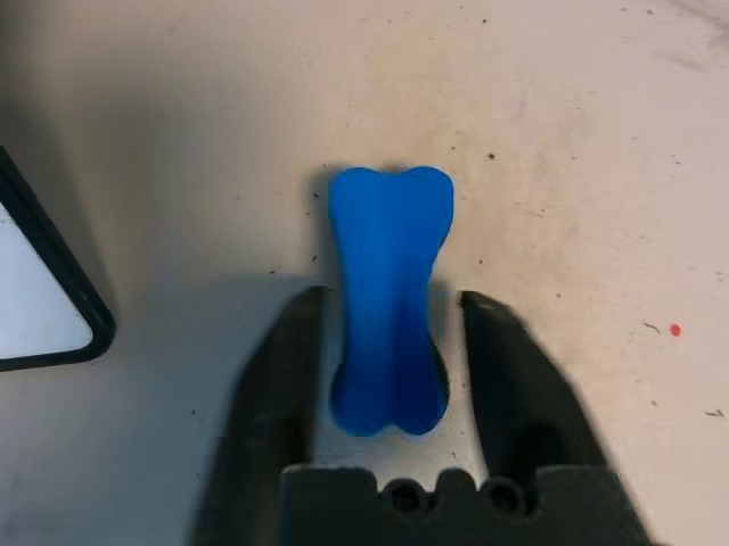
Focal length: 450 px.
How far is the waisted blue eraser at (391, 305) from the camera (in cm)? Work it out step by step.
True size ≈ 7.0 cm
Endpoints: (391, 172), (391, 425)
Apparent size = 425 - 172 = 253 px
Distance = focal length × true size / apparent size = 450 × 7.0 / 253 = 12.5 cm
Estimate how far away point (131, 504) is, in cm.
13.4
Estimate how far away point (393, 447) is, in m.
0.135
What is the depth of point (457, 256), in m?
0.134
